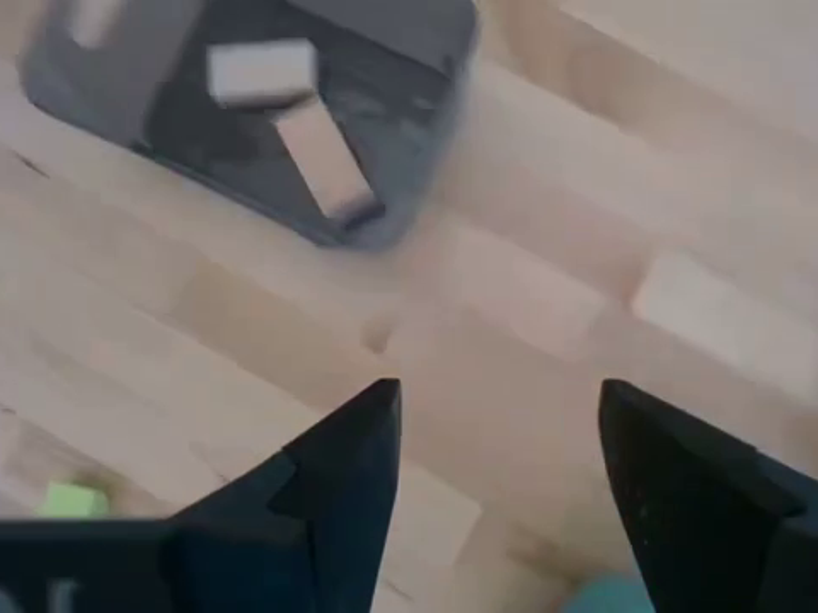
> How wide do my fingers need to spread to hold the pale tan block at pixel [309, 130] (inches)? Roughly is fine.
The physical width of the pale tan block at pixel [309, 130] comes out to 1 in.
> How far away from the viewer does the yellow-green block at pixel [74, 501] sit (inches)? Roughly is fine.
Relative to the camera, the yellow-green block at pixel [74, 501] sits at a depth of 13 in.
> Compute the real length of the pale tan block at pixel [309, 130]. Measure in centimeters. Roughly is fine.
The real-world length of the pale tan block at pixel [309, 130] comes to approximately 7 cm.
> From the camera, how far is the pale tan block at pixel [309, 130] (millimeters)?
Seen from the camera, the pale tan block at pixel [309, 130] lies at a depth of 306 mm.
